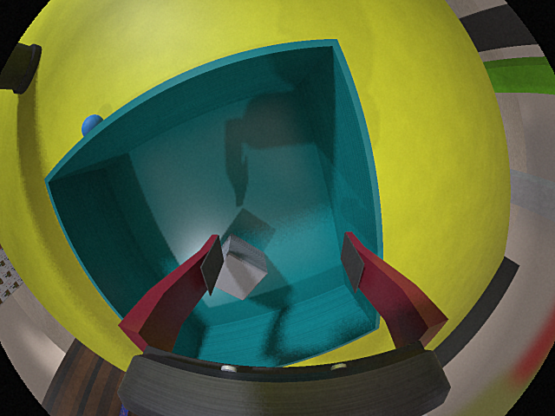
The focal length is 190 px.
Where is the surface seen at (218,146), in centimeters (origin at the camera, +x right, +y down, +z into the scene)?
(-5.1, -5.4, 15.5)

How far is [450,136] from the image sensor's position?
0.19 m

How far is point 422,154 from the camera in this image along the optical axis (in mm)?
192

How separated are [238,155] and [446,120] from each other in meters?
0.30

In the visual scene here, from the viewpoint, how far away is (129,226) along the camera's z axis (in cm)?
16.1

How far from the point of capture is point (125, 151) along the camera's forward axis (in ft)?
0.43

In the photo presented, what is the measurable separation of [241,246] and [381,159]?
0.17 m

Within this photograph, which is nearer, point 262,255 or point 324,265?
point 262,255

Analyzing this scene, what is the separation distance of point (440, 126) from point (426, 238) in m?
0.17

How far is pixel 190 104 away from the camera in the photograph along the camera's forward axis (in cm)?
10.6

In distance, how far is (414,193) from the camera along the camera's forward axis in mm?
206

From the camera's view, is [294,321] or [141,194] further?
[294,321]

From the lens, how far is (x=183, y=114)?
12.1cm

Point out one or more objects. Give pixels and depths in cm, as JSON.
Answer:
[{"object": "bin", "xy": [242, 177], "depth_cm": 16.6}, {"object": "cube", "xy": [240, 268], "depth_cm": 14.9}, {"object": "ball", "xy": [90, 123], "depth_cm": 10.4}]

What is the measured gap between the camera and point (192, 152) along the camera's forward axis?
15.3cm

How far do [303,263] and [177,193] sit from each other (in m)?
0.15

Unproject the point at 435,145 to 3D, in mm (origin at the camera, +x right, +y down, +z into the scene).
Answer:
(219, -87, 191)

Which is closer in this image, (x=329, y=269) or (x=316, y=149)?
(x=316, y=149)
